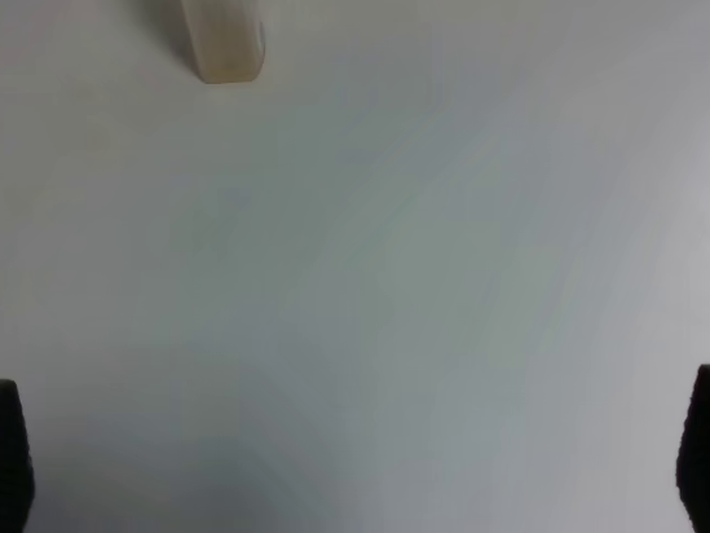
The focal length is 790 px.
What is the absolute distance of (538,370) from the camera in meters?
0.385

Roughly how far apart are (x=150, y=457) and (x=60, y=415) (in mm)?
49

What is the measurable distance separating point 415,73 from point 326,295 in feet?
0.557

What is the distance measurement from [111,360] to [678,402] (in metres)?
0.271

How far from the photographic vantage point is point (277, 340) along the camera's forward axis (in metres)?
0.391

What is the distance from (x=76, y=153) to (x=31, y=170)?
27mm

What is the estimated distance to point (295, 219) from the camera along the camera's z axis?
1.415 ft

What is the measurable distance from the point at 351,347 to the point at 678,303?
0.554 feet

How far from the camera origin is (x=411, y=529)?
0.343 metres

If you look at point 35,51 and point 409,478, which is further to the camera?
point 35,51

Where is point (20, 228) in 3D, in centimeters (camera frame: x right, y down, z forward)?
(-18.2, -2.1, 42.8)

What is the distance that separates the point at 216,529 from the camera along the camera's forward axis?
341 millimetres

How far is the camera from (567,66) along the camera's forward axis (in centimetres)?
49.9

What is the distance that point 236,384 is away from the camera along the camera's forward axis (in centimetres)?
37.7

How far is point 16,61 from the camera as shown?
1.652 ft

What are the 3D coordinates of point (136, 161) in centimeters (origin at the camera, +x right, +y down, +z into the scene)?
(-12.7, -6.2, 45.7)

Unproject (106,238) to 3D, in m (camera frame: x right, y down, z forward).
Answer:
(-0.135, -0.015, 0.426)

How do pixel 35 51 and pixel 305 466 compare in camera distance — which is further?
pixel 35 51

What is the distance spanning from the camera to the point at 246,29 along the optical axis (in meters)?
0.448

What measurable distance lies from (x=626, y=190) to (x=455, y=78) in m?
0.124
